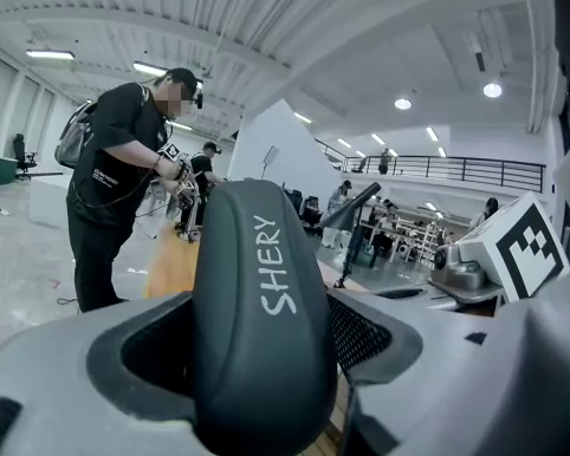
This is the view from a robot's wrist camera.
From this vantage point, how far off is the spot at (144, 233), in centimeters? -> 234.4 centimeters.
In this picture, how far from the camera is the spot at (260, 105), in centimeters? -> 288.9 centimeters.
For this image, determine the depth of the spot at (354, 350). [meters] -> 0.073 meters.
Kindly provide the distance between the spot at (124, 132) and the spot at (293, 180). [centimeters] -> 432.4 centimeters.
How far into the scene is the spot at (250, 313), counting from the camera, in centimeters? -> 6.8 centimeters.
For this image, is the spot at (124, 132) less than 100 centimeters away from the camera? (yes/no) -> Yes.
